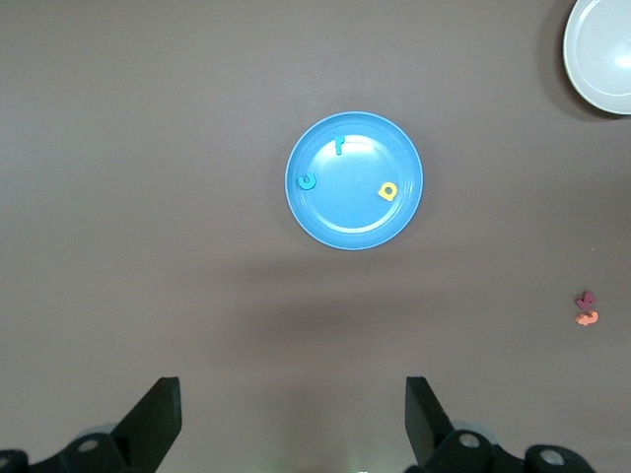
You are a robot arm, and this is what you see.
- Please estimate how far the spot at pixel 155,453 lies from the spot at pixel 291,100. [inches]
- around 19.9 in
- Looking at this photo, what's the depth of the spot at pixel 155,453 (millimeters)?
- around 128 mm
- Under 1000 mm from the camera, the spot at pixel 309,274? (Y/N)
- Y
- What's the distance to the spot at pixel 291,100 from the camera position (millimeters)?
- around 552 mm
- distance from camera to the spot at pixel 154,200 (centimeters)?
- around 58.3 cm
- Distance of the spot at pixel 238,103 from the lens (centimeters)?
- around 55.5 cm
